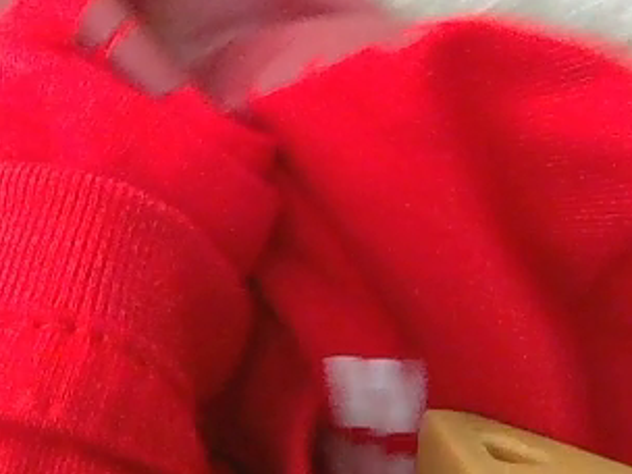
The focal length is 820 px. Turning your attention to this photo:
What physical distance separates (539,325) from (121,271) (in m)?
0.04

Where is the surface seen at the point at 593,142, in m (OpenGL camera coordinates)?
(0.028, 0.010, -0.086)

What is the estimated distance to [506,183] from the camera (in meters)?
0.09

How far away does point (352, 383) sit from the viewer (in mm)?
92

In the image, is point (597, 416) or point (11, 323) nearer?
point (11, 323)

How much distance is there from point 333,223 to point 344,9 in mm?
29

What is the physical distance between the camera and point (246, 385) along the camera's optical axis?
91mm

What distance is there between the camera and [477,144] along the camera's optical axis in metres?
0.09

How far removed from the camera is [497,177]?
8.7cm

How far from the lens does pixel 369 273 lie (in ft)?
0.30

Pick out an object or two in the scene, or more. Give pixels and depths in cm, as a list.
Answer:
- small white label [371,423]: 9.3 cm
- ribbed hem [63,267]: 7.3 cm

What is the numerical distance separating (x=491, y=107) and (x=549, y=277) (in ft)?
0.06

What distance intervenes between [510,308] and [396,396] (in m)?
0.02

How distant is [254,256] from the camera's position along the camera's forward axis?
0.09 m

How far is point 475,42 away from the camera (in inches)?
3.30

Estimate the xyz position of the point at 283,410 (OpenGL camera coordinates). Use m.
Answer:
(-0.004, -0.019, -0.091)
